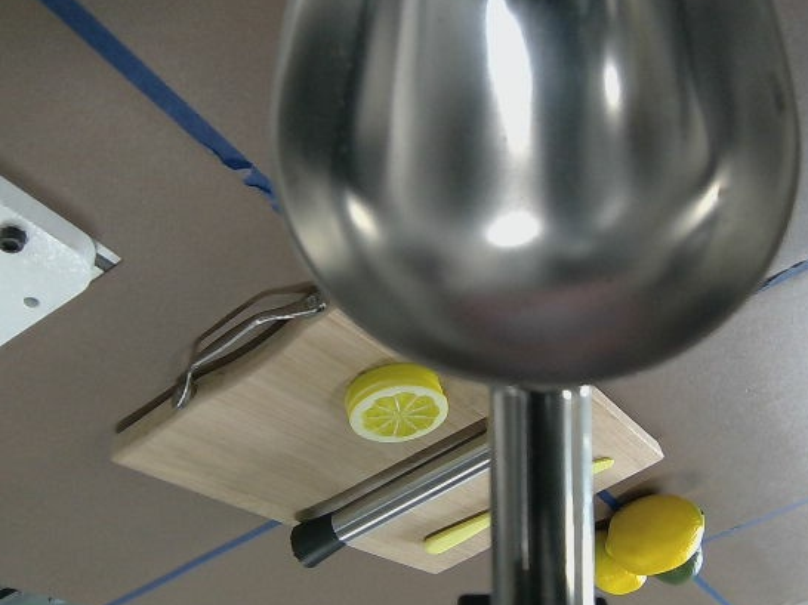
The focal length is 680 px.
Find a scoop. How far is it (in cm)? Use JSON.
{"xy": [537, 138], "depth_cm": 8.8}
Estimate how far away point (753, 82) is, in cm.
12.3
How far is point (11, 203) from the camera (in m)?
0.286
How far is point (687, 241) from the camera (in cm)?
9.9
